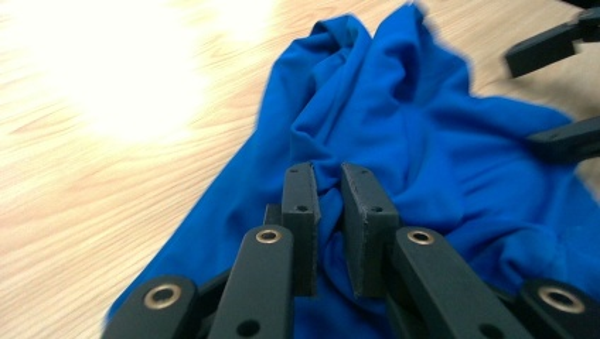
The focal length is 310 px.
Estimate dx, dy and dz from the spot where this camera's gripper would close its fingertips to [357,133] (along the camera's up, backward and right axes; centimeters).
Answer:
(2.5, -3.3, 1.8)

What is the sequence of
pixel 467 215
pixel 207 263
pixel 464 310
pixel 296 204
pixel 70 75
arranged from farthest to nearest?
pixel 70 75 → pixel 467 215 → pixel 207 263 → pixel 296 204 → pixel 464 310

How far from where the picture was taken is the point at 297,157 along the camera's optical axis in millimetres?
140

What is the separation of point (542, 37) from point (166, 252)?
265 mm

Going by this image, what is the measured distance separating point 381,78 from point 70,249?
0.548ft

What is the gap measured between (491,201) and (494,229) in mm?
36

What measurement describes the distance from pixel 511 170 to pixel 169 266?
6.76 inches

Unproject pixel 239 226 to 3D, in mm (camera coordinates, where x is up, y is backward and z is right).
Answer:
(-22, -117, -23)

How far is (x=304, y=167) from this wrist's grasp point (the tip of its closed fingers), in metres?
0.012

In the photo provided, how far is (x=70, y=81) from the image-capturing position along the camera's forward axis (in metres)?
0.194

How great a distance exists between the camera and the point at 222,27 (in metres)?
0.245

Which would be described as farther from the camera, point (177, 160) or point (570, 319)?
point (177, 160)

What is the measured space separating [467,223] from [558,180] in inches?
3.09

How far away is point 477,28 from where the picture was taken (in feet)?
0.918

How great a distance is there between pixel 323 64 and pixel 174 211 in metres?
0.118

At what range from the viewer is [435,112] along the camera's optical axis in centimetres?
17.8

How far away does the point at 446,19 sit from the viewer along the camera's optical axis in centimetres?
28.6

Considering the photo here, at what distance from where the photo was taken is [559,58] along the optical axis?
21.4 cm

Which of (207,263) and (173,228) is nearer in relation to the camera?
(207,263)

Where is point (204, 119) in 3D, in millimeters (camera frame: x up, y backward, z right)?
(30, -182, -57)

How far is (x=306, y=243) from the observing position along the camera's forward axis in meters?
0.078

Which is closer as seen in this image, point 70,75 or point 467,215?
point 467,215

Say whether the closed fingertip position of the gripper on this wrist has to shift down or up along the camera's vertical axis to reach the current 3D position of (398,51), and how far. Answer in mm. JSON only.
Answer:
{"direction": "up", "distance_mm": 74}

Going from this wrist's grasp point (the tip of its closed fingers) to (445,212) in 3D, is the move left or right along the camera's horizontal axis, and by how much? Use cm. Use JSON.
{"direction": "right", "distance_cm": 4.6}

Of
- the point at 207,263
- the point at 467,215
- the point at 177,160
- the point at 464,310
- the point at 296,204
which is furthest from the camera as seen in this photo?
the point at 177,160

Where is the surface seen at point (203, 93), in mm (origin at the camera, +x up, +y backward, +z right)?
(49, -196, -62)

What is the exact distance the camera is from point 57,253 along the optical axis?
0.423ft
